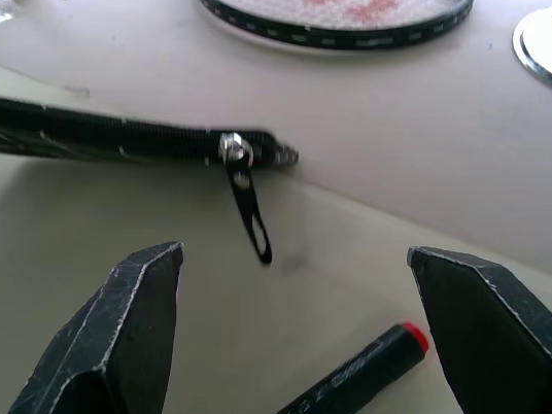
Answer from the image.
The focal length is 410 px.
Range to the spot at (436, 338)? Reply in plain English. Around 3.6 inches.
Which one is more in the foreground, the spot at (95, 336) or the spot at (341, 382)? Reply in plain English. The spot at (95, 336), it seems.
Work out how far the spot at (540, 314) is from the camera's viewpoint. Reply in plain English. Looks like 2.5 inches.
